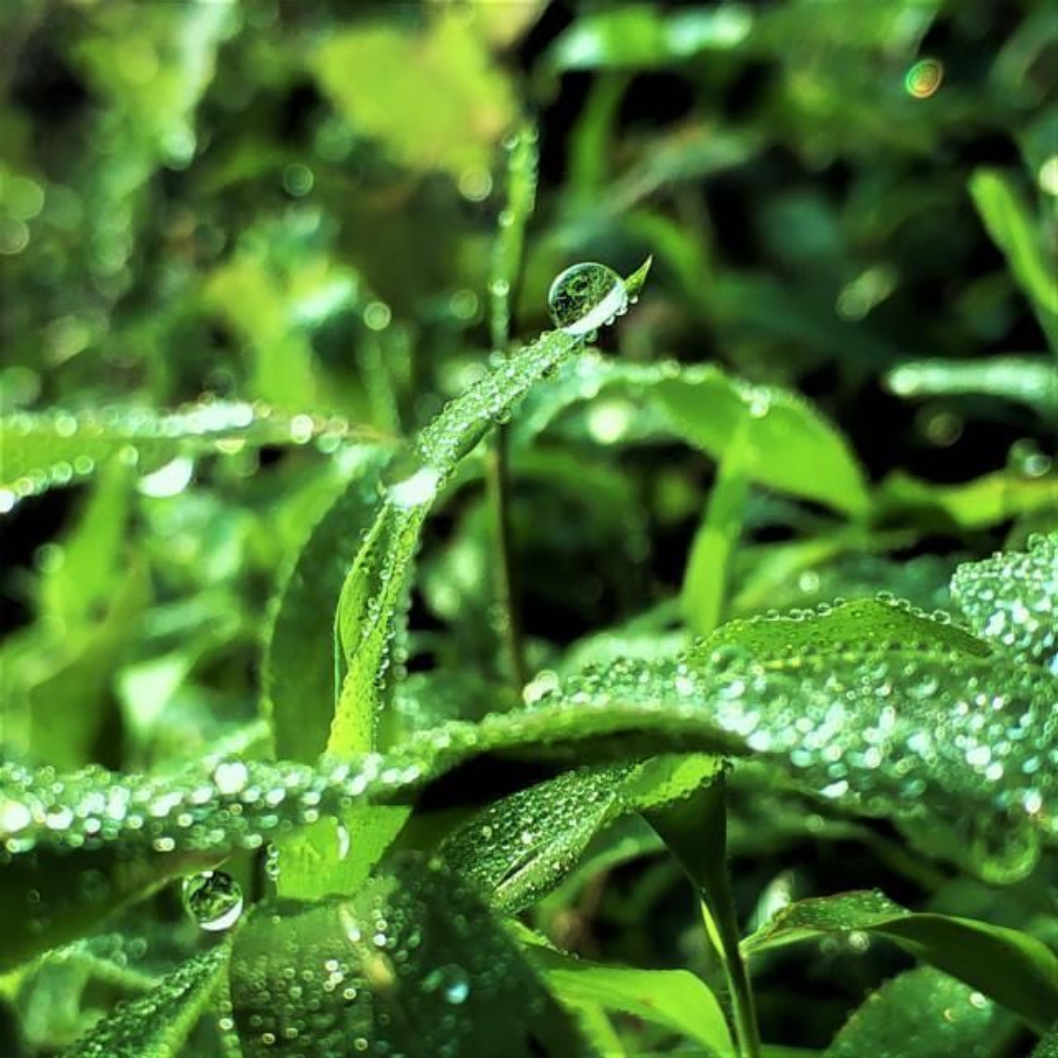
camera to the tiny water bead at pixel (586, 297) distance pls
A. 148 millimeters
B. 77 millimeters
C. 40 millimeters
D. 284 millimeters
B
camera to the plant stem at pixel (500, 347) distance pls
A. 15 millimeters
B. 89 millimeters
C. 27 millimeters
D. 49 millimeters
B
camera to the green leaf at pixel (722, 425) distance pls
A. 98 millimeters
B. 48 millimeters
A
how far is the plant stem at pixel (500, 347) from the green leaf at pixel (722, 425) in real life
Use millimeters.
14 millimeters.
